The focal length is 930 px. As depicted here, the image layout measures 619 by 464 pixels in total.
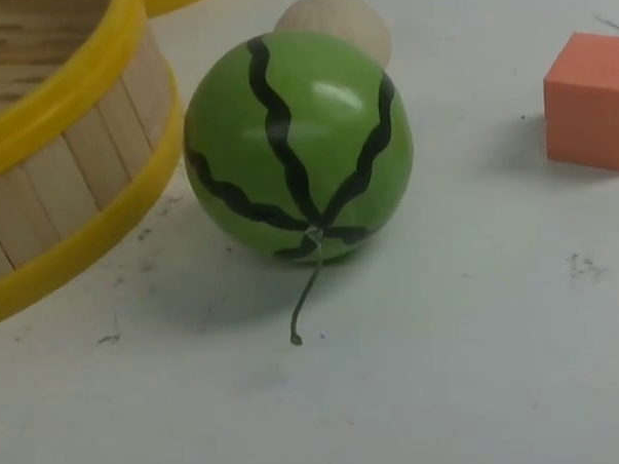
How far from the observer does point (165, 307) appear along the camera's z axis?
1.076ft

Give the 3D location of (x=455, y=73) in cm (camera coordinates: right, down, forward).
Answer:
(6.1, -6.7, 39.1)

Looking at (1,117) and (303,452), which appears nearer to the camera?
(303,452)

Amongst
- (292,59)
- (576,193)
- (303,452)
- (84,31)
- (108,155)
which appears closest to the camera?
(303,452)

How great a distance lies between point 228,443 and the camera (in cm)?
27.6

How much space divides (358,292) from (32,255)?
11.6cm

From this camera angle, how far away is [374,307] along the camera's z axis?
11.87 inches

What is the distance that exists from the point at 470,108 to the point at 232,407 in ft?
0.521

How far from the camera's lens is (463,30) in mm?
415

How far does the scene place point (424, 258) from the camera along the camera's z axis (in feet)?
1.024

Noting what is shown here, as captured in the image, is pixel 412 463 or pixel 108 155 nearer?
pixel 412 463

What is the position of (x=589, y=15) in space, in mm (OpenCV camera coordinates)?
(122, -95, 399)

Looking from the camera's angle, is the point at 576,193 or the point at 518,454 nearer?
the point at 518,454

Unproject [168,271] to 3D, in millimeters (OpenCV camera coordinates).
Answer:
(-50, 14, 342)

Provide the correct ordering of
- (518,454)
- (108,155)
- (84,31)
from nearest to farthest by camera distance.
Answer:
(518,454), (108,155), (84,31)

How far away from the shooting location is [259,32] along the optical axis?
457 mm

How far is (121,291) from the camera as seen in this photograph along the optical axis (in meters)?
0.341

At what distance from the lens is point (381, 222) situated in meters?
0.308

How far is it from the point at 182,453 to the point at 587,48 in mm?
189

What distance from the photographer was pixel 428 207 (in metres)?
0.331

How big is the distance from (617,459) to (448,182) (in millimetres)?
133

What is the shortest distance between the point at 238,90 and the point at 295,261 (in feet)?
0.226

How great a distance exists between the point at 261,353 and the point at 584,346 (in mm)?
102
